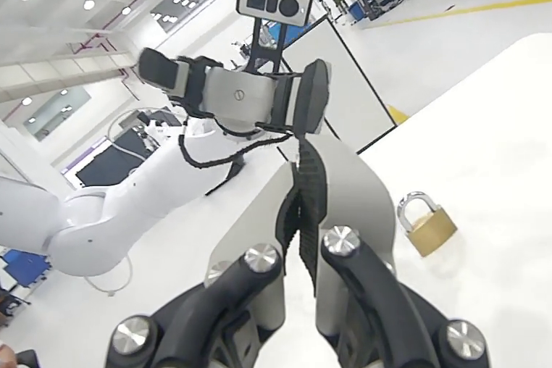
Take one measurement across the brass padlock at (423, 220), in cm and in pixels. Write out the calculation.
Real size ≈ 4.4 cm
Opposite edges: (405, 234), (442, 207)
Size in the image = √((442 − 405)² + (234 − 207)²) = 46 px
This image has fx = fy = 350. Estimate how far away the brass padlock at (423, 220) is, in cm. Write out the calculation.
Distance from the camera = focal length × real size / size in the image = 350 × 4.4 / 46 = 33.5 cm
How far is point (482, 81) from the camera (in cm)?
55.8
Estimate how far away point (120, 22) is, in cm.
632.9
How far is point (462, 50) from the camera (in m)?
3.07
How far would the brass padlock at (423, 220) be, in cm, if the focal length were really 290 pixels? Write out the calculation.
Distance from the camera = focal length × real size / size in the image = 290 × 4.4 / 46 = 27.7 cm
